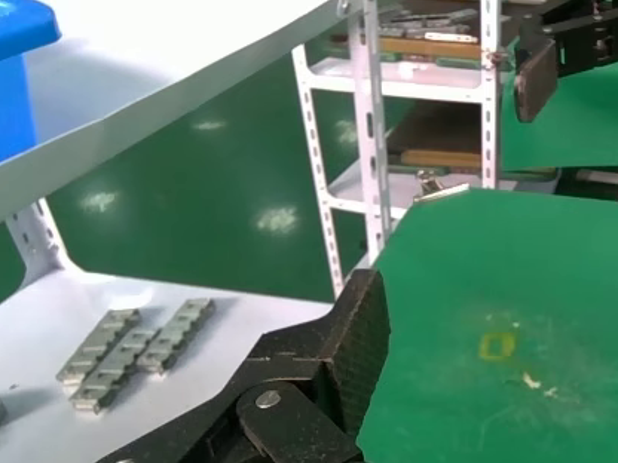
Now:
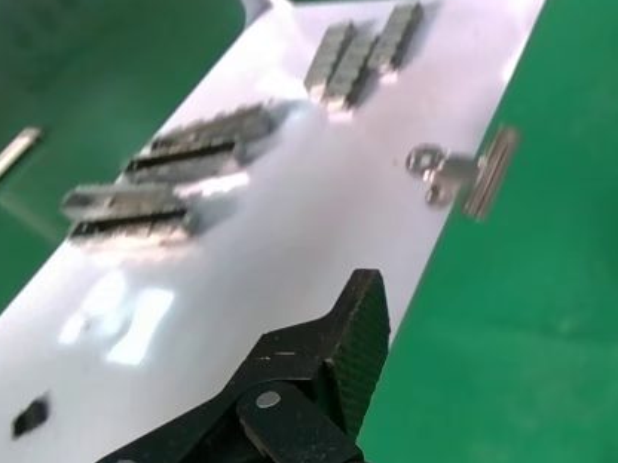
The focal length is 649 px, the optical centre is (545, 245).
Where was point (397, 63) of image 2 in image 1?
[169, 365]
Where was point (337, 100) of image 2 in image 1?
[90, 399]
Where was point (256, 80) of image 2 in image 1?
[8, 355]
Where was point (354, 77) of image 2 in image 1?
[116, 376]
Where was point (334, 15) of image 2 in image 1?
[123, 292]
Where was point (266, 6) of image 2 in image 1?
[54, 268]
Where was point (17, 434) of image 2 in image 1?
out of view
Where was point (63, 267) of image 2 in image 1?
out of view
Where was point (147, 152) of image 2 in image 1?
out of view
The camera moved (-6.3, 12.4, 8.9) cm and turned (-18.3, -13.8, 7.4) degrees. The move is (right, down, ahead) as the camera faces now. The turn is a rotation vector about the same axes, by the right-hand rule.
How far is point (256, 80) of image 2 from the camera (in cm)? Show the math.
Match in image 1: (8, 355)
Lens distortion: too large to triangulate
Estimated depth ~ 71.5 cm
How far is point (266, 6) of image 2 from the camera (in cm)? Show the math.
Match in image 1: (54, 268)
Lens distortion: too large to triangulate
Estimated depth ~ 81.6 cm
